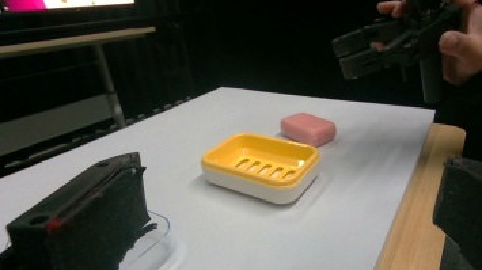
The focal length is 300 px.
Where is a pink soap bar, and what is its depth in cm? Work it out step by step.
Position in the image: (311, 130)
Edges: (281, 120), (333, 137)
Apparent span = √((333 − 281)² + (137 − 120)²) = 55 px
Physical span ≈ 8.5 cm
Distance = focal length × physical span ÷ apparent span = 300 × 8.5 ÷ 55 = 46.4 cm
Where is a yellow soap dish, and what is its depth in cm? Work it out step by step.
Position in the image: (265, 166)
Edges: (204, 155), (314, 178)
Apparent span = √((314 − 204)² + (178 − 155)²) = 112 px
Physical span ≈ 13.7 cm
Distance = focal length × physical span ÷ apparent span = 300 × 13.7 ÷ 112 = 36.7 cm
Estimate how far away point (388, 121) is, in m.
0.509
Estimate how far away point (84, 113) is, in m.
1.861
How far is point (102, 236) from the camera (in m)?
0.074
